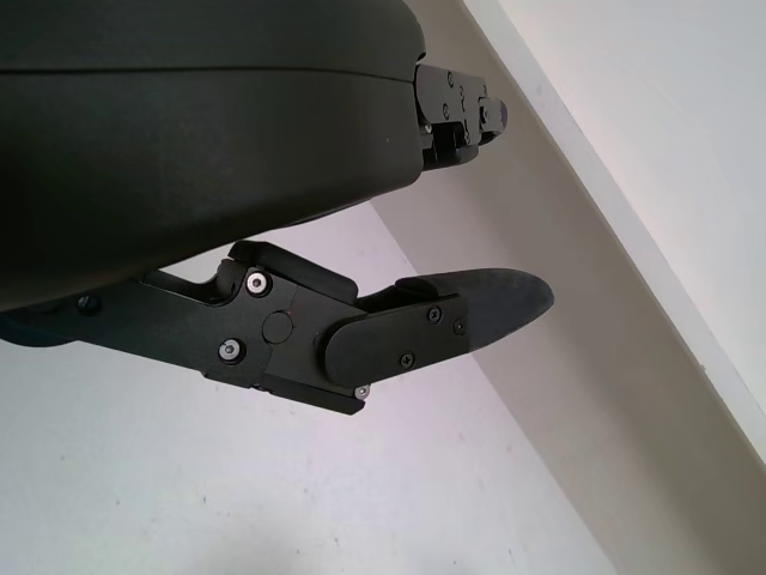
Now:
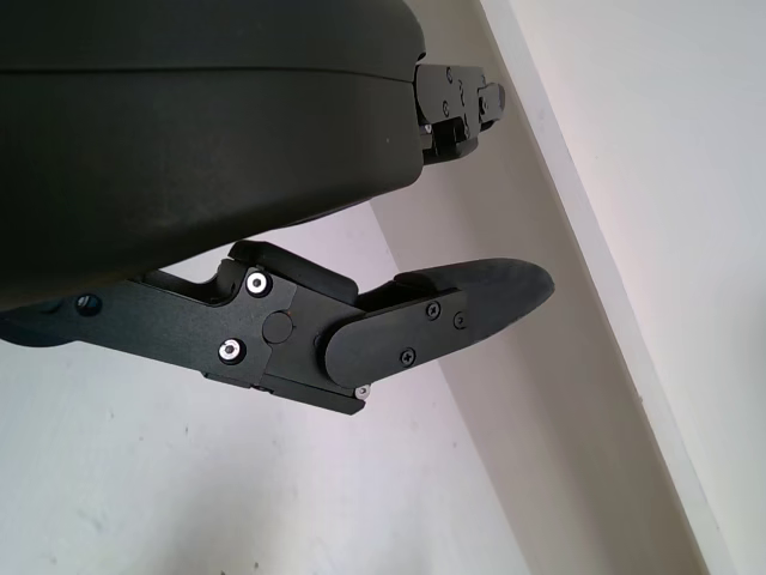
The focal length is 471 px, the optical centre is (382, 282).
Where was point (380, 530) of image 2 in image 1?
[438, 557]
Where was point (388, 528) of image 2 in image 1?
[448, 554]
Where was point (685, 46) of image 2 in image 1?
out of view
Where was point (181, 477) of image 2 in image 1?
[202, 553]
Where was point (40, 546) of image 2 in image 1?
out of view
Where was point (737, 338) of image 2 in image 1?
out of view
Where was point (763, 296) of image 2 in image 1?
out of view
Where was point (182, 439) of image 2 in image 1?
[199, 509]
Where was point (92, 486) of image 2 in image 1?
out of view
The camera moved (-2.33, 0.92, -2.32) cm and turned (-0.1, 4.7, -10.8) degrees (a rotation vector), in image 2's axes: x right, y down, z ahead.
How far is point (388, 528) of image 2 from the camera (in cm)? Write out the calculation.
In image 1: (448, 554)
Lens distortion: small
Corrected for the turn = (448, 554) rotated by (0.1, -4.7, 10.8) degrees = (358, 556)
Disparity in x = 358 - 388 = -30 px
Pixels from centre = 358 - 382 = -24 px
Depth = (focal length * move right - pixels from centre * move ahead) / disparity = (471 * (-2.33) - (-24) * (-2.32)) / (-30) = (-1097.43 - 55.68) / (-30) = -1153.11 / (-30) = 38.4 cm
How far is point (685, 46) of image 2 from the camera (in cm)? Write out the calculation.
In image 1: out of view, so can't triangulate
Depth by eye: about 66.2 cm
